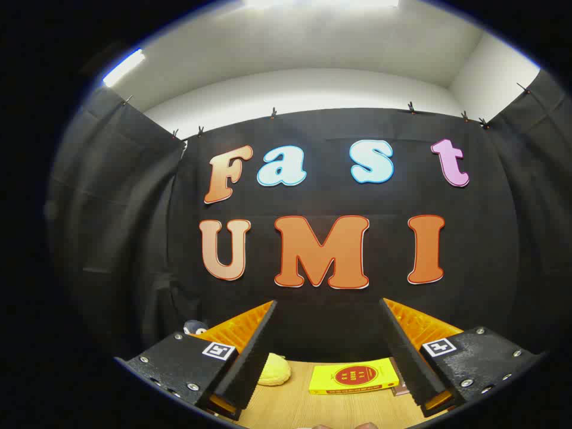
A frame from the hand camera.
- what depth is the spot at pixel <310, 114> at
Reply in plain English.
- 0.911 m from the camera.
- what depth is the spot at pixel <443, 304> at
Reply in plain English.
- 0.493 m from the camera.
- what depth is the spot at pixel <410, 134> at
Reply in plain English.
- 0.712 m from the camera.
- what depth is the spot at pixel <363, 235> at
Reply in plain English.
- 0.669 m from the camera.
